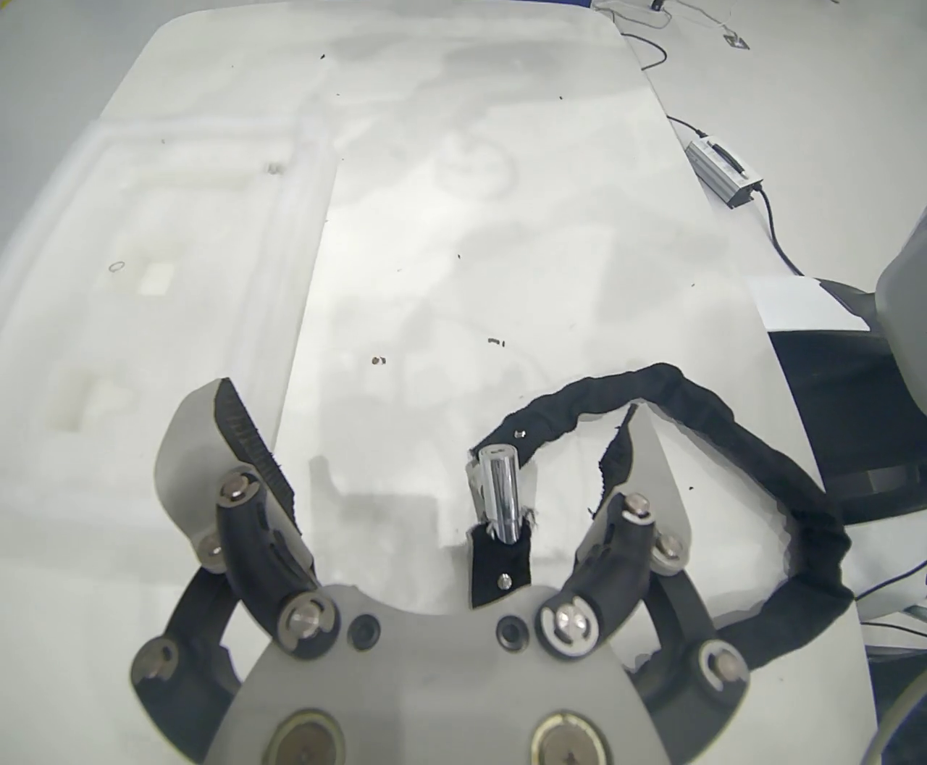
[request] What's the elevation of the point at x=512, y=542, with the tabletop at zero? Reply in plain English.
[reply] Its height is 2.8 cm.
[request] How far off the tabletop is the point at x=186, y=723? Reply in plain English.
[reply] It's 13.7 cm up.
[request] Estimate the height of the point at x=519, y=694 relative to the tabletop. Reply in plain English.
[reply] Its height is 14.6 cm.
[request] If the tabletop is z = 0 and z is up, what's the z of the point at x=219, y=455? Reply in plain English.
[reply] Its height is 12.1 cm.
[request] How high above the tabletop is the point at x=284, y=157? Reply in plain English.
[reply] It's 3.1 cm up.
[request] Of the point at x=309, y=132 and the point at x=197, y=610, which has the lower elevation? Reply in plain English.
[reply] The point at x=309, y=132 is lower.
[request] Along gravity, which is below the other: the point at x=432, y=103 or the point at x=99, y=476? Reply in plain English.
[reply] It's the point at x=432, y=103.
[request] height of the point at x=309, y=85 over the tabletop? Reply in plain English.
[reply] Its height is 0.0 cm.
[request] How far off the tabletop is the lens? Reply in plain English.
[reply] The camera is at 21.0 cm.
